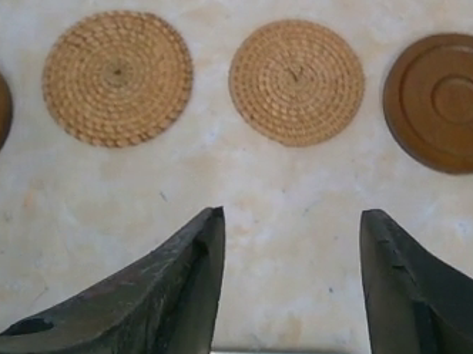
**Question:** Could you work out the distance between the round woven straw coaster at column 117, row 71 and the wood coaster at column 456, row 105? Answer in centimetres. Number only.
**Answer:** 25.0

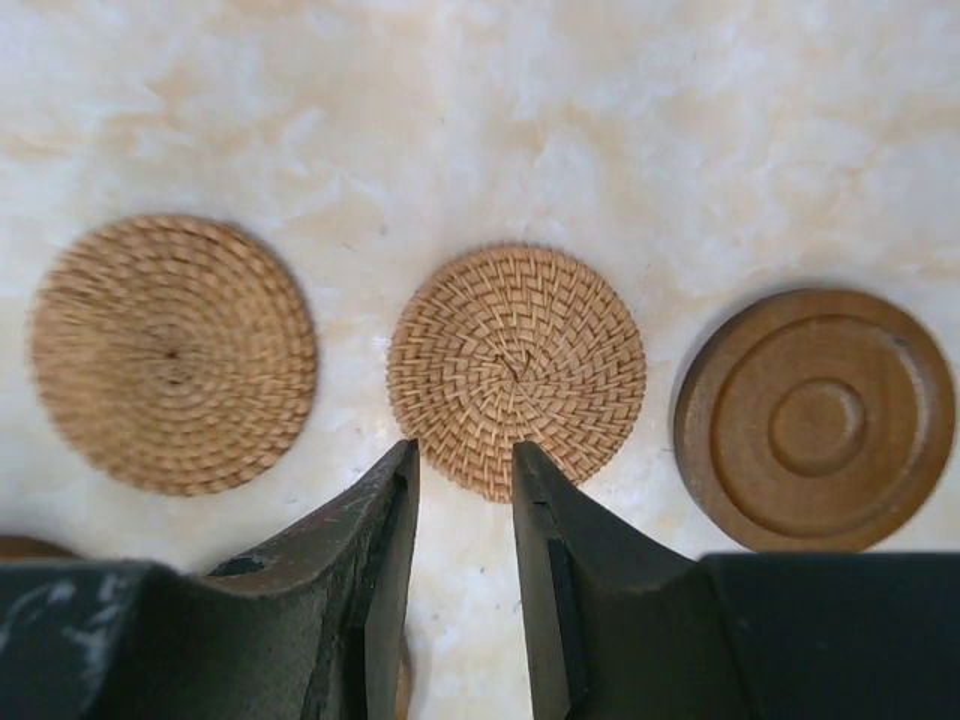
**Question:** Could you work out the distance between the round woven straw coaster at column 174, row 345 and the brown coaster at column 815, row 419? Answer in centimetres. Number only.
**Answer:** 24.9

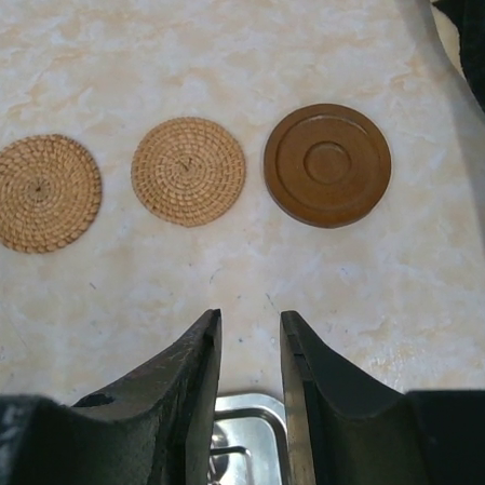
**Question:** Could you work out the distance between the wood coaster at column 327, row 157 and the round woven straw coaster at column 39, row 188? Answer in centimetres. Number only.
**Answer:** 25.1

